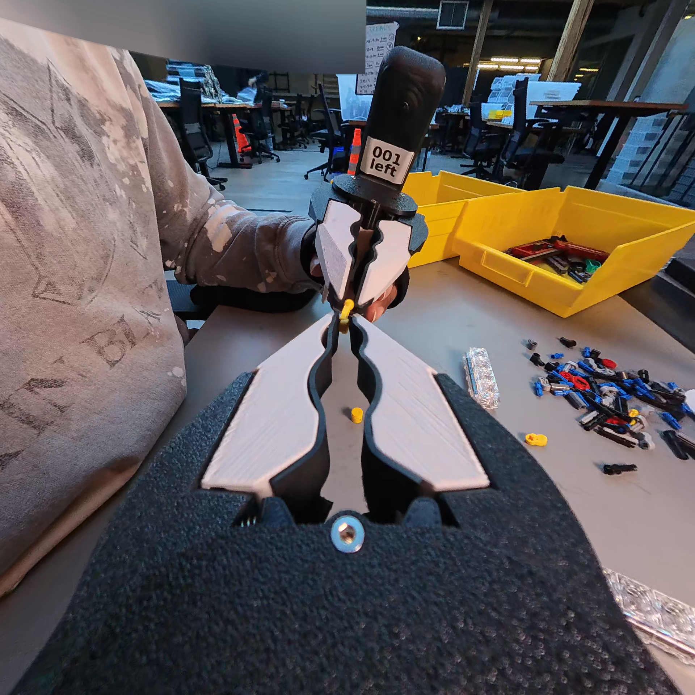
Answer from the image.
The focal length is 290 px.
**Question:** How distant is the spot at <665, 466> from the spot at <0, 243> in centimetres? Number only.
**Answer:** 45.7

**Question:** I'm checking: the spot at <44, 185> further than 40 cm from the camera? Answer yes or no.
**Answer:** no

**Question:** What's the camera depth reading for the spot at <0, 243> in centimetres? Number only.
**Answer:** 15.0

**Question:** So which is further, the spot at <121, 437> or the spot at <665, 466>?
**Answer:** spot at <665, 466>

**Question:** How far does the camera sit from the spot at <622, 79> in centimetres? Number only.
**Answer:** 462.7

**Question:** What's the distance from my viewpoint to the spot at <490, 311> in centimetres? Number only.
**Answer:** 39.8

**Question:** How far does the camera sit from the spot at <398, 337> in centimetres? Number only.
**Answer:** 34.7

